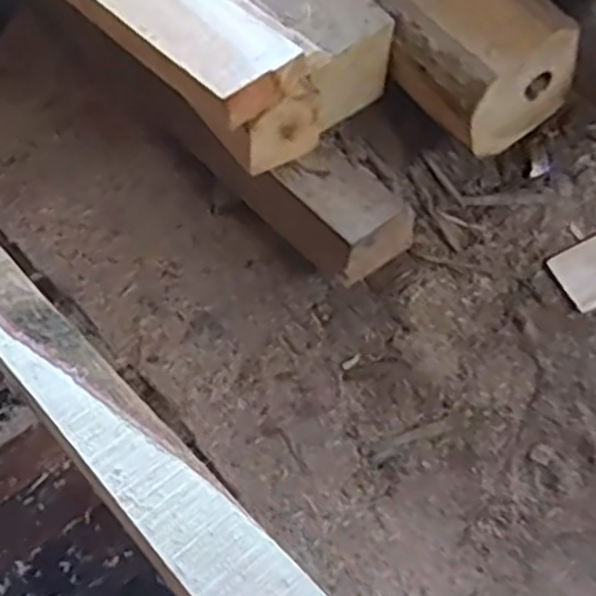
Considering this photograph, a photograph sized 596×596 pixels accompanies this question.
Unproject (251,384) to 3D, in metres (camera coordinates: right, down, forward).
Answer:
(-0.104, 0.192, 1.755)

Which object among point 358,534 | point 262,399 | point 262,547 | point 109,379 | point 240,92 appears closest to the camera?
point 262,547

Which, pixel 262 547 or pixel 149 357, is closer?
pixel 262 547

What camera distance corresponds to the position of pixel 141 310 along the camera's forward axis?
1864 mm

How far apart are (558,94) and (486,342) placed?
1.669ft

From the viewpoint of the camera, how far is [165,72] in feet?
3.98

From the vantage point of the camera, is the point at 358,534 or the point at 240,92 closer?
the point at 240,92

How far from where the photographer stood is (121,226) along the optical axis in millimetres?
2130

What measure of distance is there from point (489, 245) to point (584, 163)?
274mm

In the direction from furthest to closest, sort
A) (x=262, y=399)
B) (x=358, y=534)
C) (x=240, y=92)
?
(x=262, y=399) > (x=358, y=534) > (x=240, y=92)

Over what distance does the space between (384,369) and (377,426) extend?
4.91 inches

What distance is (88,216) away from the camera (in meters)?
2.00

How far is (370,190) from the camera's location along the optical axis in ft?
5.52

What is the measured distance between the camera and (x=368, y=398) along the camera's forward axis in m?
1.72

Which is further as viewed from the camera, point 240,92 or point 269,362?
point 269,362

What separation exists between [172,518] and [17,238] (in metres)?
1.48

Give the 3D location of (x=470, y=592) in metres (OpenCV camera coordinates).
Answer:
(0.321, 0.552, 1.492)

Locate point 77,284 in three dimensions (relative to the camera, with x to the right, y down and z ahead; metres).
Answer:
(-0.524, -0.030, 1.897)

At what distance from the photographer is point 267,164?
1419 millimetres

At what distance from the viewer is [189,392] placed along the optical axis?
1743 mm

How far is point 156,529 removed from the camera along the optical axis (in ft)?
2.14

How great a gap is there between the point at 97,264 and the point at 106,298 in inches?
4.08

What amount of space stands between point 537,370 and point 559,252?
27.1 cm
